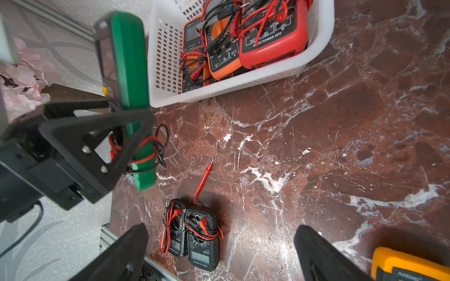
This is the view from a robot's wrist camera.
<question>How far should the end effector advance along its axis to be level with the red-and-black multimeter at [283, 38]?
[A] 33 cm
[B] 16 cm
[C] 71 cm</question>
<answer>B</answer>
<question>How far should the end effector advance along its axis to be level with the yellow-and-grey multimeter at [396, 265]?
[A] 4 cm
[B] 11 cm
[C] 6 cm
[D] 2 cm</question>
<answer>A</answer>
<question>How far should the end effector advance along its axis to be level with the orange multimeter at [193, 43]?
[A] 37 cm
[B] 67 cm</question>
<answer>A</answer>
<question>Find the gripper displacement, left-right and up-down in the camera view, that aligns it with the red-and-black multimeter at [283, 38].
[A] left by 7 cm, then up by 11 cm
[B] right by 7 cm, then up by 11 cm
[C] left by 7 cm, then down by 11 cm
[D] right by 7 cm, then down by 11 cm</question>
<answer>B</answer>
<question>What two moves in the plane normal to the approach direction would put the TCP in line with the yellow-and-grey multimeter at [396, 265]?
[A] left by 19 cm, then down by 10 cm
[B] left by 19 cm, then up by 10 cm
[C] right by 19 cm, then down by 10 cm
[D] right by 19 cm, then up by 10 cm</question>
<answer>C</answer>
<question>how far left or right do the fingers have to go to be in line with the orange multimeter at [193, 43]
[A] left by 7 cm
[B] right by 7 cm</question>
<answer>A</answer>
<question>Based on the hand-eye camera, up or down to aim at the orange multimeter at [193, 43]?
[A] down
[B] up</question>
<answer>B</answer>
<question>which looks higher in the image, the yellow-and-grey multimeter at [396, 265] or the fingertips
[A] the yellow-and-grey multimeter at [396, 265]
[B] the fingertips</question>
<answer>B</answer>
